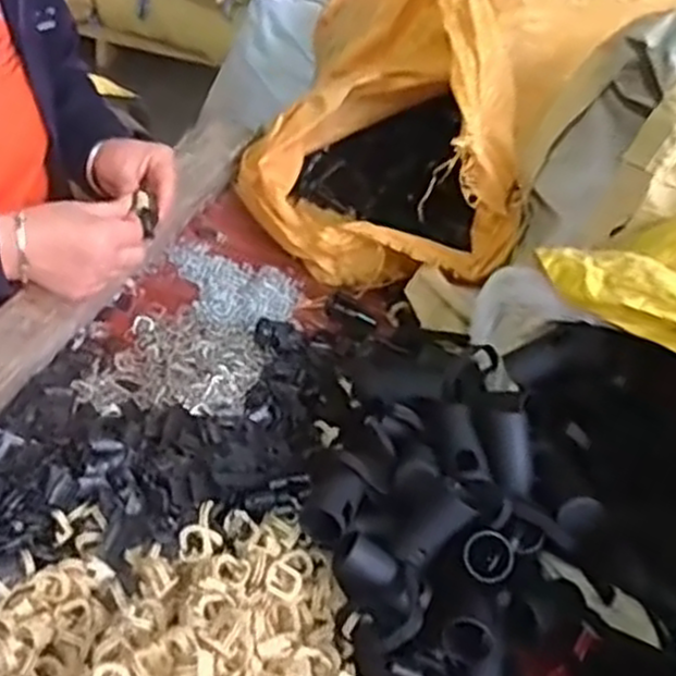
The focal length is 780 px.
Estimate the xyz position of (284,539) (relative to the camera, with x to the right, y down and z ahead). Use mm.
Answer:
(-42, 143, 575)

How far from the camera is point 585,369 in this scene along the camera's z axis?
623 millimetres

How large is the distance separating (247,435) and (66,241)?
217mm

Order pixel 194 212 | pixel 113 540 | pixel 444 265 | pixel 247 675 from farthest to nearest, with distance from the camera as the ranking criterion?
pixel 194 212 > pixel 444 265 > pixel 113 540 > pixel 247 675

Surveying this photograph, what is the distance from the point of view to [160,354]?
2.372ft

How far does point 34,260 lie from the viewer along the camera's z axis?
2.078ft

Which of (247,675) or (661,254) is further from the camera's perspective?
(661,254)

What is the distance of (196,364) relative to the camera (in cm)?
71.3

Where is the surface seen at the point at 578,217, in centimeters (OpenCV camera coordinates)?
(20.6, -10.9, 73.5)

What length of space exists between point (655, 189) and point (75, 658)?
0.55m

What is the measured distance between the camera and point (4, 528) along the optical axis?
0.54 m

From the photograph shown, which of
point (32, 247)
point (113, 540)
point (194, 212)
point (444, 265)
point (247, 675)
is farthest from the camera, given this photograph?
point (194, 212)

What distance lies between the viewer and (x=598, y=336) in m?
0.62

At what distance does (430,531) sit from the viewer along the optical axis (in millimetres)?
552

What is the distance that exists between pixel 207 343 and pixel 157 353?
49mm

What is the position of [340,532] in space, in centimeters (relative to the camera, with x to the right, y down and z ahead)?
(-0.2, 12.9, 54.3)

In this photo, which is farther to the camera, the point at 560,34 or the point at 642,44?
the point at 560,34

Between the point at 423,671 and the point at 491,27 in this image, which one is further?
the point at 491,27

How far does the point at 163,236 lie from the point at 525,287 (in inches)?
14.85

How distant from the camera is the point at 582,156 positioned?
747 mm

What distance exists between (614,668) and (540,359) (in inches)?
8.26

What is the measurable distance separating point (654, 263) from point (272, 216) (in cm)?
41.9

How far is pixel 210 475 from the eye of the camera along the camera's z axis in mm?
583
